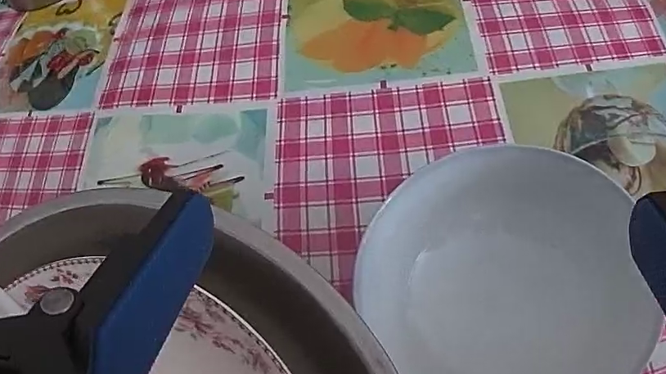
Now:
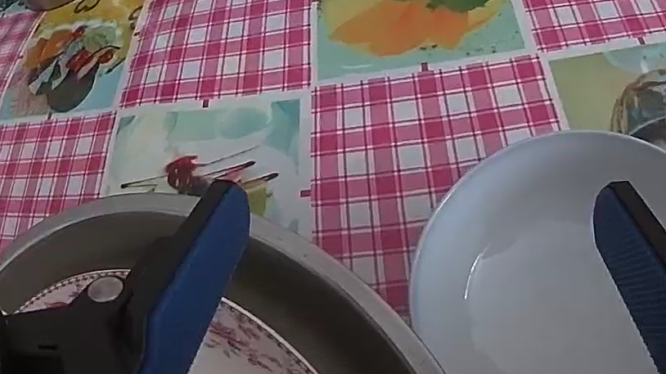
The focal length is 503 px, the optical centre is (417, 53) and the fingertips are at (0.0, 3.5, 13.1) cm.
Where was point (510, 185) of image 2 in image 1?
[449, 191]
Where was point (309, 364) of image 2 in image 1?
[268, 345]
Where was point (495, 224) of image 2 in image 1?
[436, 226]
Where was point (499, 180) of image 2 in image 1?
[443, 189]
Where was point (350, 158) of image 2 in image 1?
[311, 165]
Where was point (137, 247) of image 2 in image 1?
[110, 239]
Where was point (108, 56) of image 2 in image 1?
[88, 59]
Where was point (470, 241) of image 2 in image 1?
[411, 241]
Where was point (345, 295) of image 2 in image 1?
[303, 287]
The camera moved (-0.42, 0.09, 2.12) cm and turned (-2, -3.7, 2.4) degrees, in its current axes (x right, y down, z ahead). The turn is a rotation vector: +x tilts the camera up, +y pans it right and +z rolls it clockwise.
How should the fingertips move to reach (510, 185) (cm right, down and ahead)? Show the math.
Same point in image 1: (449, 191)
Lens distortion: too large to triangulate
Depth ≈ 17.4 cm
Right of the camera ≈ 3.3 cm
Down from the camera ≈ 4.7 cm
From the fingertips = (right, down, depth) − fingertips = (3.3, 4.7, 17.4) − (0.0, 3.5, 13.1) = (3.3, 1.2, 4.3) cm
Would the fingertips close on that exact spot? no
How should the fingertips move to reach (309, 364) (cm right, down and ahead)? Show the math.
Same point in image 1: (268, 345)
Lens distortion: significant, but it mostly cancels in the depth
With the camera's turn undone = (268, 345) rotated by (2, 3.7, -2.4) degrees = (317, 323)
Parallax in y = 323 − 364 = -41 px
Pixels from centre = 323 − 53 = 270 px
Depth = (focal length × move down − pixels from centre × move ahead) ÷ parallax = (503 × 0.09 − 270 × 2.12) ÷ (-41) = (45.27 − 572.4) ÷ (-41) = -527.13 ÷ (-41) = 12.9 cm
Right of the camera ≈ -3.3 cm
Down from the camera ≈ 9.4 cm
From the fingertips = (right, down, depth) − fingertips = (-3.3, 9.4, 12.9) − (0.0, 3.5, 13.1) = (-3.3, 5.9, -0.2) cm
Would the fingertips close on that exact spot? no
